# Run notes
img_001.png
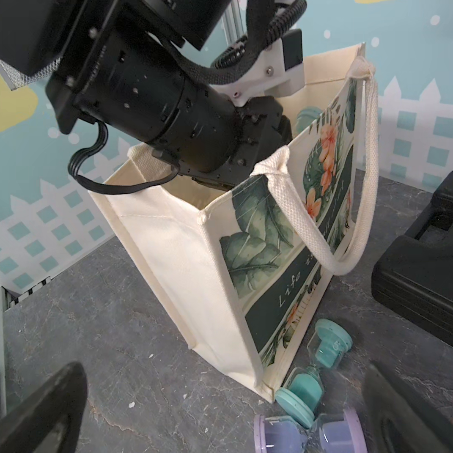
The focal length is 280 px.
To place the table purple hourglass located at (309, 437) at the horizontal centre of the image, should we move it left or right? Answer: left
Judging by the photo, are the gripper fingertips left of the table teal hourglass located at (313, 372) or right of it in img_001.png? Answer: left
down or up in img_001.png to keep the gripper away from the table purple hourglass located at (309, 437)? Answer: up
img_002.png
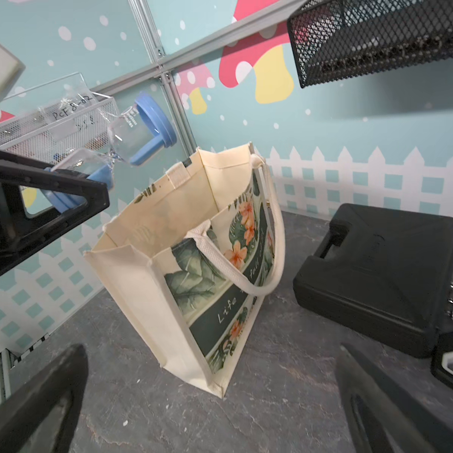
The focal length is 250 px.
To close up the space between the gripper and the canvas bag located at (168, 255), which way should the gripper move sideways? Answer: left
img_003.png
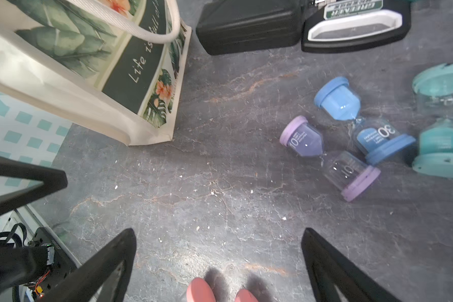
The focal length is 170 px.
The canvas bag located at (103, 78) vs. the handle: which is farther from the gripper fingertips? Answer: handle
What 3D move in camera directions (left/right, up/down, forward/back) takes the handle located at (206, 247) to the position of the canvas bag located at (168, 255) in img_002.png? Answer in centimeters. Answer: 4 to the left, 1 down, 1 back
